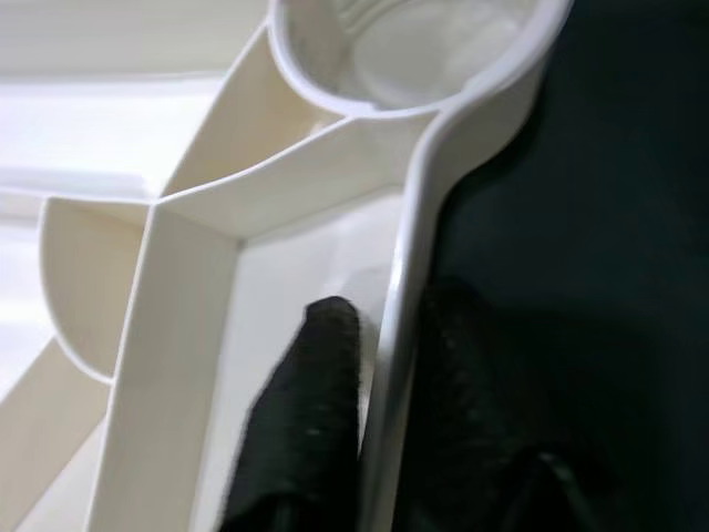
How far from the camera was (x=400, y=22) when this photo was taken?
0.122 metres

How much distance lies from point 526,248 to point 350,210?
0.049 meters

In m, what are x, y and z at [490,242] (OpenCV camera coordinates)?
(0.029, -0.005, 0.101)

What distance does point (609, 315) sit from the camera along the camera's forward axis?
0.098m

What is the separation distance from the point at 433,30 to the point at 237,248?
8.4cm

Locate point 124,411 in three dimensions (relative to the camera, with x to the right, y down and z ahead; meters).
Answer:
(-0.060, 0.037, 0.114)

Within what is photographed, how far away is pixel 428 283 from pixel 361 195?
41 mm

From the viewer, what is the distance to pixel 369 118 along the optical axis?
93mm

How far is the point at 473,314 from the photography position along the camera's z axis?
7.4 cm

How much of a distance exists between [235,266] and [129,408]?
4.8cm

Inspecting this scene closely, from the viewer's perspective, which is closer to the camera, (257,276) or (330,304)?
(330,304)

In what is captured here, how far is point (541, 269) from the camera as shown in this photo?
95 millimetres

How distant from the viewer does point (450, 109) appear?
8.0 centimetres

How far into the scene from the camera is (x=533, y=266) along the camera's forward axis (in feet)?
0.312

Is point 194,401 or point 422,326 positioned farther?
point 194,401

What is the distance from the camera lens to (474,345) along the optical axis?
6.8 cm

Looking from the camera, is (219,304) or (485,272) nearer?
(485,272)

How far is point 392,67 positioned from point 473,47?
2.4cm

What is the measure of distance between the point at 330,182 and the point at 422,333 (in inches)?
1.96

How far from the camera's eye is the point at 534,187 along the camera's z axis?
3.82 inches

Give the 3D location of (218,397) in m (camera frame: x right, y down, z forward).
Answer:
(-0.040, 0.038, 0.130)
